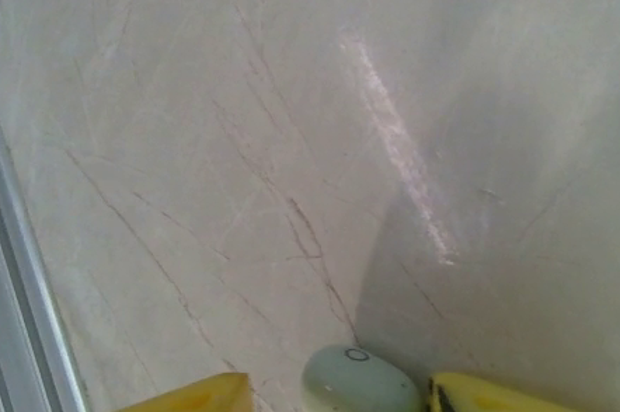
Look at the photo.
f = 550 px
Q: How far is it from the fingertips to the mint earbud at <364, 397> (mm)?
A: 4mm
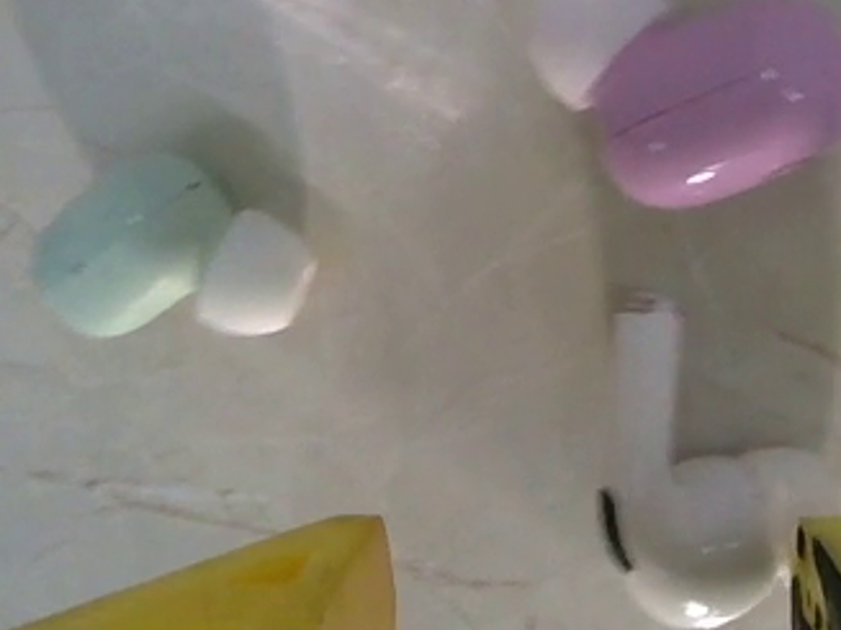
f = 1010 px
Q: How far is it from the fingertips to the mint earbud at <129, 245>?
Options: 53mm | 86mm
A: 53mm
